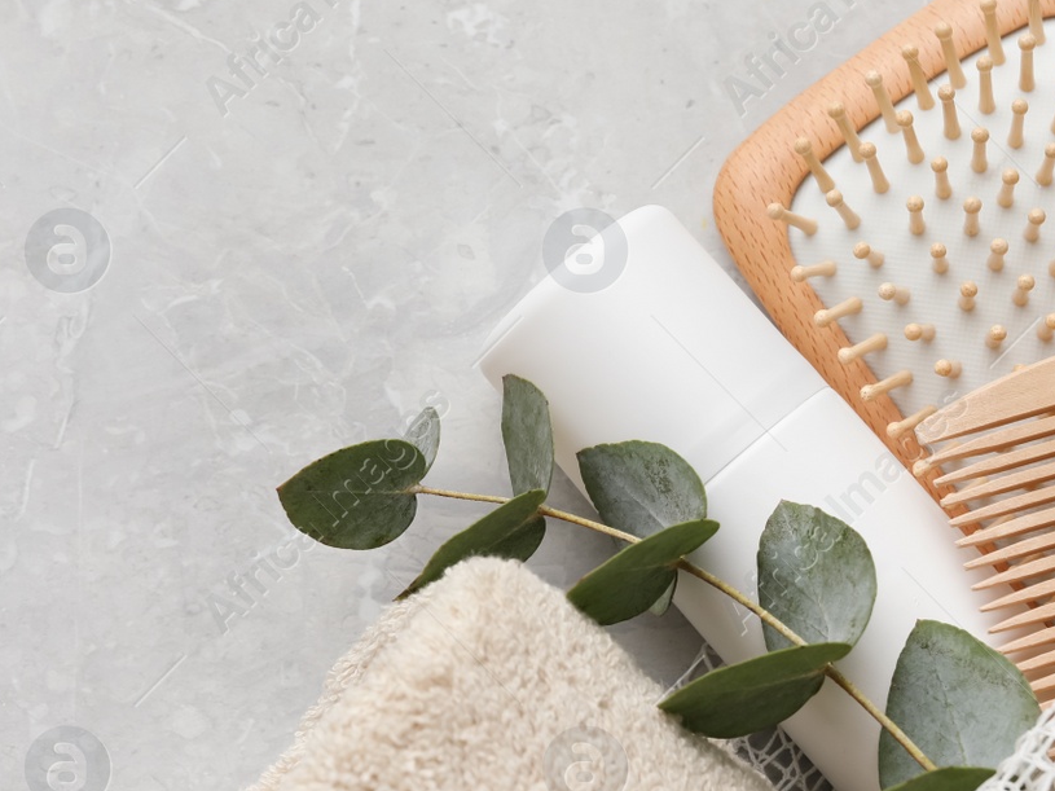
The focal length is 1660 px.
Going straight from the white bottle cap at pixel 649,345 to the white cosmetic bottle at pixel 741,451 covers 24 millimeters.
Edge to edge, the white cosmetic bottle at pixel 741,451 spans 44 millimeters.
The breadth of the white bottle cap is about 47 millimeters.
